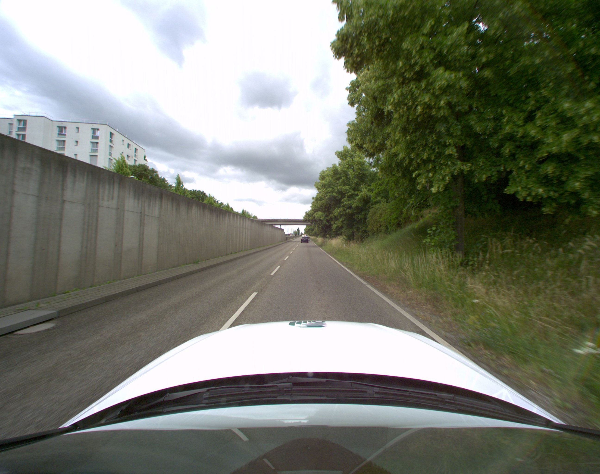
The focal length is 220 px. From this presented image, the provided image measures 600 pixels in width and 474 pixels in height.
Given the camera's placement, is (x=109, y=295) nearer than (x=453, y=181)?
Yes

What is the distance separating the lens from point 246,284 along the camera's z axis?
745cm

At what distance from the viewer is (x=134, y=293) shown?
628 centimetres

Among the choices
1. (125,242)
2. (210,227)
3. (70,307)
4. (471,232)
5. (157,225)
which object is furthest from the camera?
(210,227)

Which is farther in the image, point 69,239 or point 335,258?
point 335,258

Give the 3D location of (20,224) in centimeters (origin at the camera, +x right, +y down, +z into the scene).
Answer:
(-582, -23, 461)

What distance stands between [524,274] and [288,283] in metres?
5.90

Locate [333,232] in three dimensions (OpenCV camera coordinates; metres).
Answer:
(4.23, -0.52, 32.72)

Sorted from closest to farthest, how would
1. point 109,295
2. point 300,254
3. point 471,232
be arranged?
point 109,295
point 471,232
point 300,254

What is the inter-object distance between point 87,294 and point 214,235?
363 inches

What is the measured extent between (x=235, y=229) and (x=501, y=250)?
17134 millimetres

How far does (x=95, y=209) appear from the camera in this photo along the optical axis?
6233 millimetres

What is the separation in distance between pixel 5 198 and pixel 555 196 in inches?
425

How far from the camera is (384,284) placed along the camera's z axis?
729 cm

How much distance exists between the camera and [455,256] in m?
6.20

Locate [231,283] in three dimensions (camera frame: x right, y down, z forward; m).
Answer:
(-2.48, 1.60, 7.66)

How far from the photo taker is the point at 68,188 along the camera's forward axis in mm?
5522

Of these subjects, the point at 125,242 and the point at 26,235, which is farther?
the point at 125,242

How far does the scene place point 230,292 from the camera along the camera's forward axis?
6.33 m

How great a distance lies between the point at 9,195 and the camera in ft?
14.5

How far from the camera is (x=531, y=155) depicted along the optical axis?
450cm

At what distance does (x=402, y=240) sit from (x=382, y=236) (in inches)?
155

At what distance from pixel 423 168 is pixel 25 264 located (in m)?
9.08
